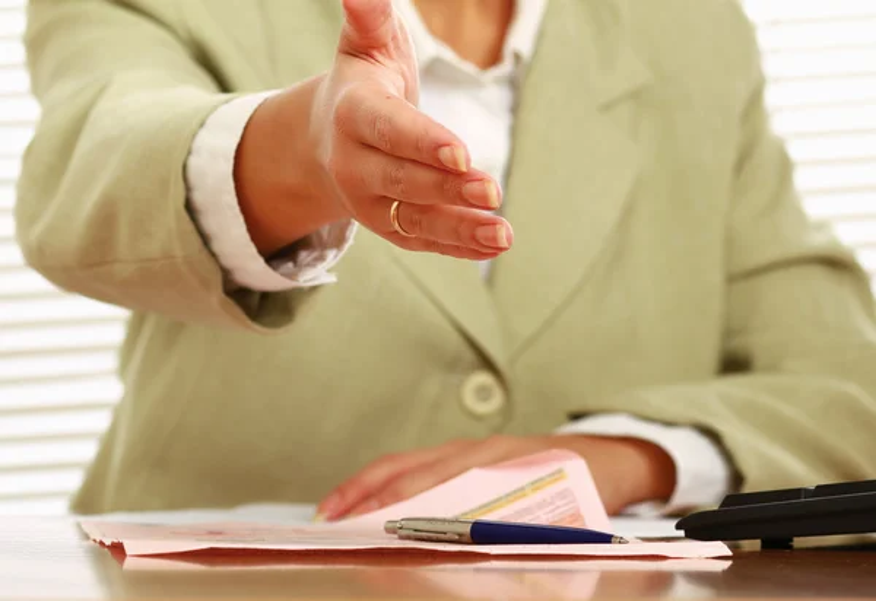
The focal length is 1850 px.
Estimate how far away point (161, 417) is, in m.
1.123
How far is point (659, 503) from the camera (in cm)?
103.7
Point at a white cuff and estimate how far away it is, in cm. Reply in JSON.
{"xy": [231, 218], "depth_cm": 89.2}
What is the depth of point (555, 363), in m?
1.158
